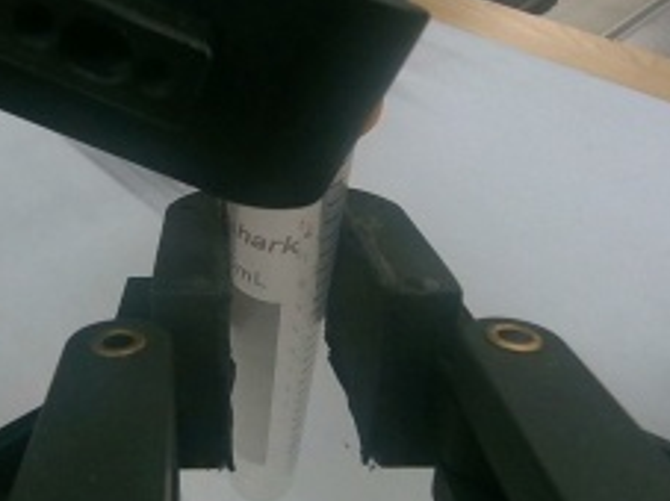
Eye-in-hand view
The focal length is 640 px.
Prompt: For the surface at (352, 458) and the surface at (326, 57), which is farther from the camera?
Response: The surface at (352, 458).

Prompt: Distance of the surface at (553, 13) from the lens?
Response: About 215.4 cm.

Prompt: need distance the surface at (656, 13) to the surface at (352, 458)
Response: About 238.6 cm.

